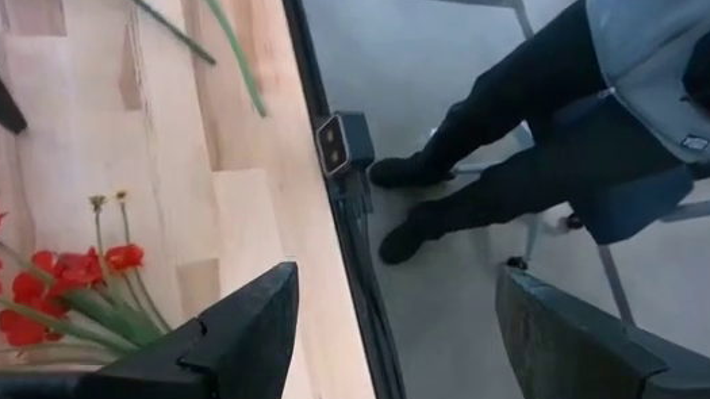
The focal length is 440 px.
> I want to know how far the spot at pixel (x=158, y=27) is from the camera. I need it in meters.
0.375 m
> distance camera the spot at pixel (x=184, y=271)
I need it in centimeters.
32.7 cm
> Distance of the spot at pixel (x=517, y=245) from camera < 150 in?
Yep
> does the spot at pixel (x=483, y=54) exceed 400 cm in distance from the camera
Nope
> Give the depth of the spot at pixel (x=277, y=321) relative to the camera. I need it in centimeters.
8.8 cm
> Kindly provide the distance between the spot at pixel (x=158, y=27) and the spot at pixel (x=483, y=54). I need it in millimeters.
1694 mm
